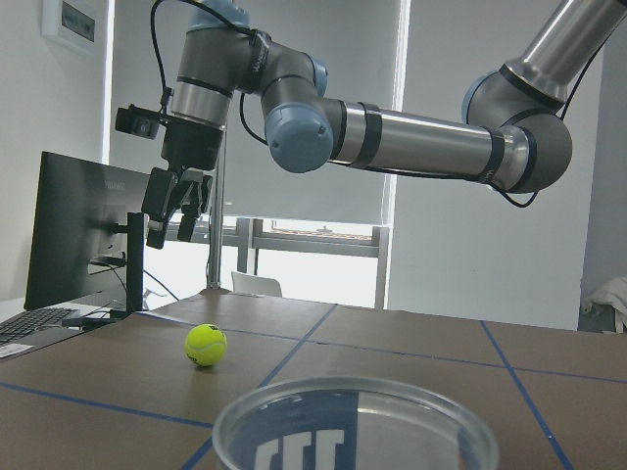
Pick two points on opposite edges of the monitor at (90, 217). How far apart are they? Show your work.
Actual span ≈ 31.7 cm
Opposite edges: (82, 297), (97, 163)
Apparent span = √((97 − 82)² + (297 − 163)²) = 135 px
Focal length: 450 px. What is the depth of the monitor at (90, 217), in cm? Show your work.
Distance from the camera = focal length × actual span / apparent span = 450 × 31.7 / 135 = 105.7 cm
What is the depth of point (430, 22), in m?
2.434
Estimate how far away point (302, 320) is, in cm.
109.3
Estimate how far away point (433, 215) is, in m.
2.523
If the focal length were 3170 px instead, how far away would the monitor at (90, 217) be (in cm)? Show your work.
Distance from the camera = focal length × actual span / apparent span = 3170 × 31.7 / 135 = 744.4 cm
